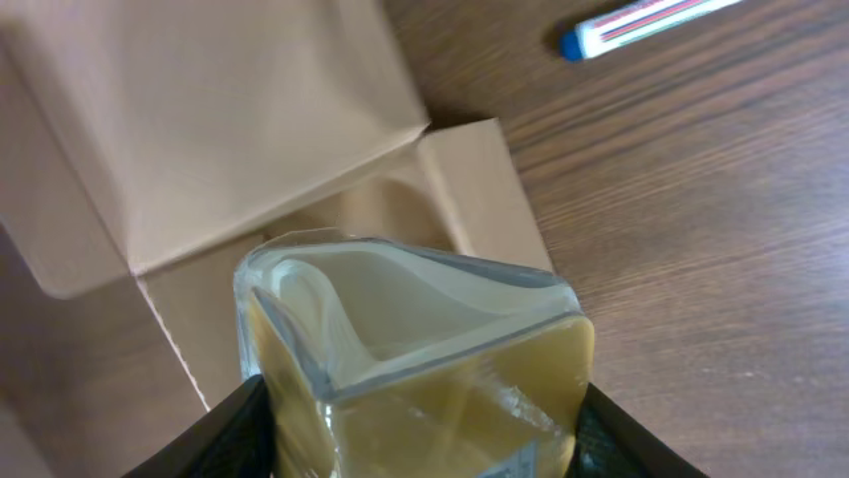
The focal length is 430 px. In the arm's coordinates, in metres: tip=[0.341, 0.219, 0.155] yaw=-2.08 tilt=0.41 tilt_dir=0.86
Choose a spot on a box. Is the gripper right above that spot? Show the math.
Box: pixel (214, 126)
Going straight down, the gripper lands at: (538, 207)
Error right in the picture ≈ -0.120 m
Error up in the picture ≈ 0.047 m
Picture right, in the arm's axes = (cos(yaw), sin(yaw)) = (cos(-2.08), sin(-2.08)) = (-0.487, -0.873)
Picture up, in the arm's axes = (-sin(yaw), cos(yaw)) = (0.873, -0.487)
Move = error right × picture right + error up × picture up = -0.120 × (-0.487, -0.873) + 0.047 × (0.873, -0.487) = (0.099, 0.082) m
New position = tip + move = (0.341, 0.219) + (0.099, 0.082) = (0.440, 0.301) m
Distance to move = √(0.099² + 0.082²) = 0.129 m
Lined up (within 0.02 m)? 0.129 ≥ 0.02, so no
